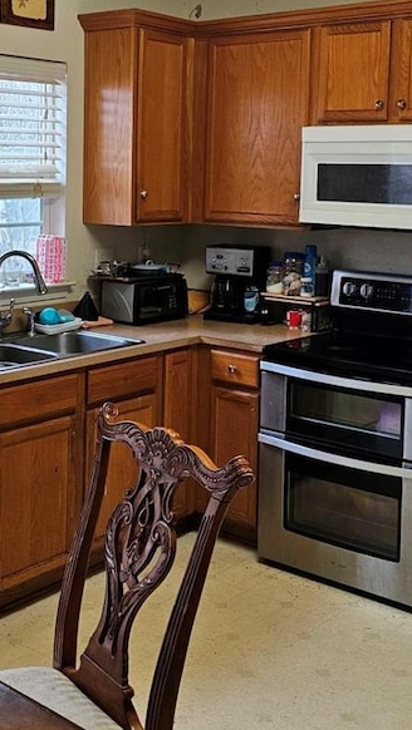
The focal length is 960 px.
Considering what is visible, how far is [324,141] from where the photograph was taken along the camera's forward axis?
12.7 ft

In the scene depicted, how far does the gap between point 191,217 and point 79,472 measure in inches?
55.1

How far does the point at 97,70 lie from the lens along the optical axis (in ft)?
13.7

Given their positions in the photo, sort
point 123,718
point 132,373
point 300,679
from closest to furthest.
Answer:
point 123,718 → point 300,679 → point 132,373

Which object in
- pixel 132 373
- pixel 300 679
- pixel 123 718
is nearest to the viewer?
pixel 123 718

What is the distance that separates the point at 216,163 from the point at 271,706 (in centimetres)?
238

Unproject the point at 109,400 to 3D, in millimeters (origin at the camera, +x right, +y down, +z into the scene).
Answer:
(-371, 132, 3751)

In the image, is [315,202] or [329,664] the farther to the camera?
[315,202]

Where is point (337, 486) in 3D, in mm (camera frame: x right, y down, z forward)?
(498, 451, 3763)

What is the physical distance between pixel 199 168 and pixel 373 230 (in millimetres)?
885

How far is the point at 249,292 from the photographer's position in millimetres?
4465

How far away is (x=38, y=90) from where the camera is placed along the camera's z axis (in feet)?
13.3

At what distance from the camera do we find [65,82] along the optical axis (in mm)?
4132

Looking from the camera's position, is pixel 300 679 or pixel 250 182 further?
pixel 250 182

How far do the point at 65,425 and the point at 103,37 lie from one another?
5.74ft

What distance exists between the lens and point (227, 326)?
14.1ft

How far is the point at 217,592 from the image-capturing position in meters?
3.76

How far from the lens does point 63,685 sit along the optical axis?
2136mm

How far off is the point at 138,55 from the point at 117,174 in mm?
528

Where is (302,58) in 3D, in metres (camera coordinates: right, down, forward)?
(0.41, -1.31, 3.99)

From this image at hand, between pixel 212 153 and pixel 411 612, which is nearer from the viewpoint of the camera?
pixel 411 612

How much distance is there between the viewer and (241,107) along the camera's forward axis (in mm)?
4246

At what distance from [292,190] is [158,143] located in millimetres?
637
